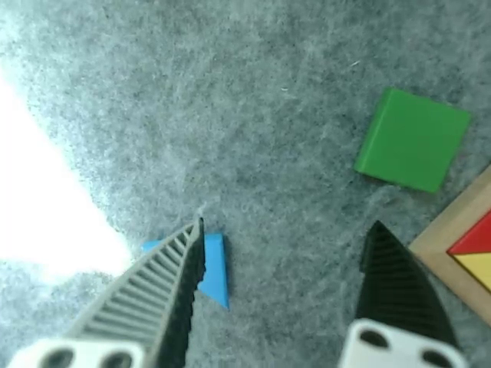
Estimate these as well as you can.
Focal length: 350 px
If I'm facing the camera, should I look to my right or left of the small blue triangle at (212, 287) to find the green square? left
Suppose the yellow triangle at (478, 262) and the small blue triangle at (212, 287) swapped spots. In the image, which side of the small blue triangle at (212, 287) would the yellow triangle at (478, 262) then be on: right or left? left
